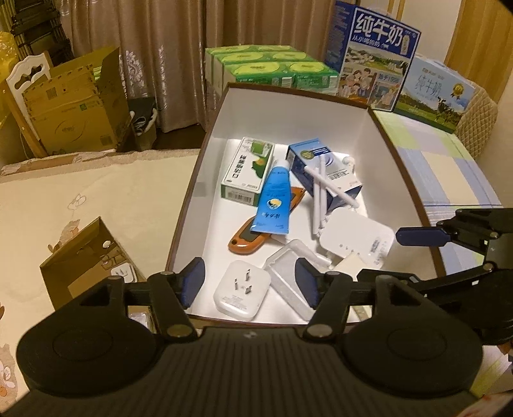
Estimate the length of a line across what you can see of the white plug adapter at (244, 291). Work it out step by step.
Actual size ≈ 5.0 cm
Endpoints: (220, 280), (263, 300)
Apparent size = √((263 − 220)² + (300 − 280)²) = 47 px
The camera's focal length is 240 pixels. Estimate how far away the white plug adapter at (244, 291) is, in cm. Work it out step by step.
Distance = focal length × actual size ÷ apparent size = 240 × 5.0 ÷ 47 = 25.5 cm
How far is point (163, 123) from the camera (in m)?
1.574
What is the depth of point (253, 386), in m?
0.041
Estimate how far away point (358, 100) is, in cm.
55.7
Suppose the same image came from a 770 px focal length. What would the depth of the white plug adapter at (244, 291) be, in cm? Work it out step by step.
Distance = focal length × actual size ÷ apparent size = 770 × 5.0 ÷ 47 = 81.9 cm
